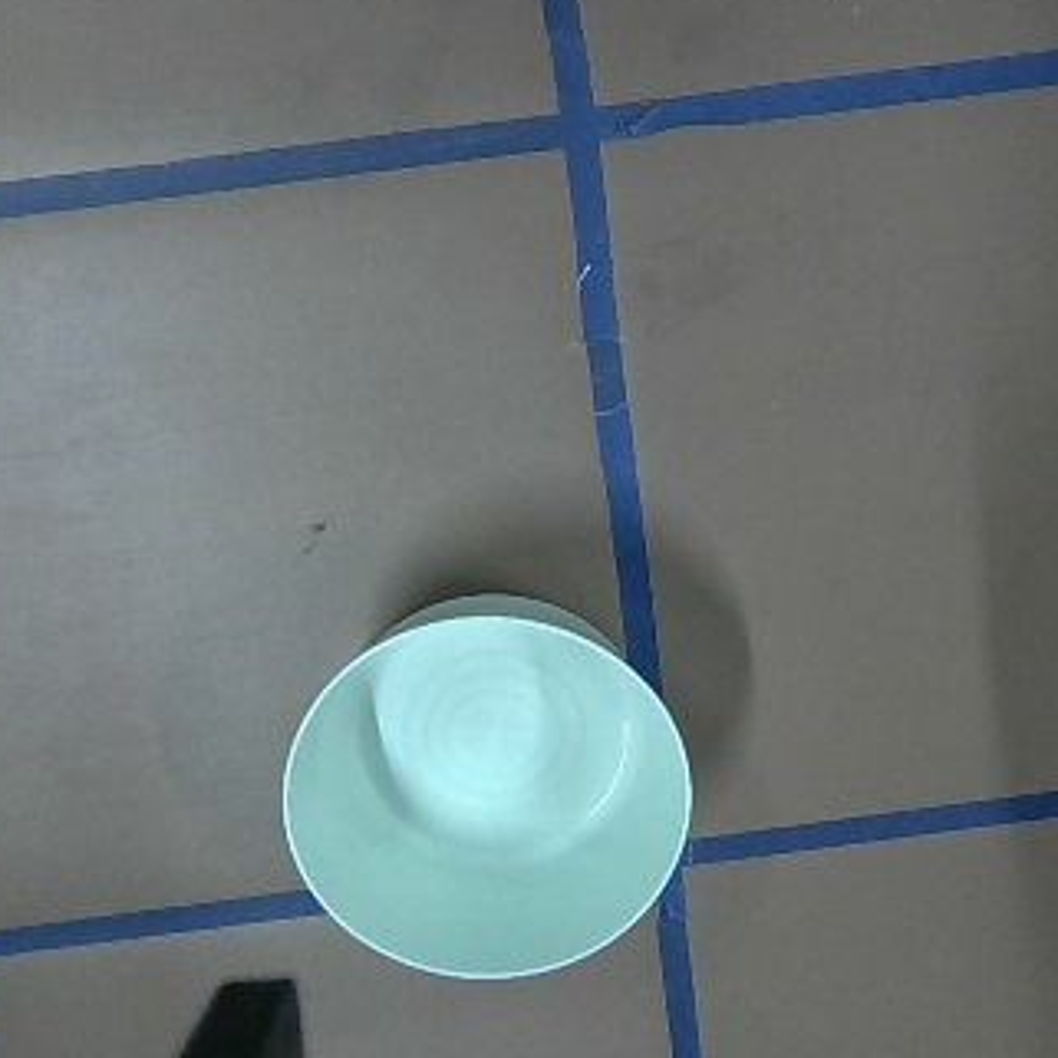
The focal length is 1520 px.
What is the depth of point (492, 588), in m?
0.472
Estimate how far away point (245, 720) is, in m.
0.480
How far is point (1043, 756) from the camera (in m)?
0.500
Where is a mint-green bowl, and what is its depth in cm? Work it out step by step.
Position in the image: (489, 772)
Edge pixels: (351, 934), (621, 664)
Apparent size = sqrt((621 - 351)^2 + (934 - 664)^2) = 382 px
Physical size: about 11.4 cm
Depth = focal length * physical size / apparent size = 1520 * 11.4 / 382 = 45.4 cm
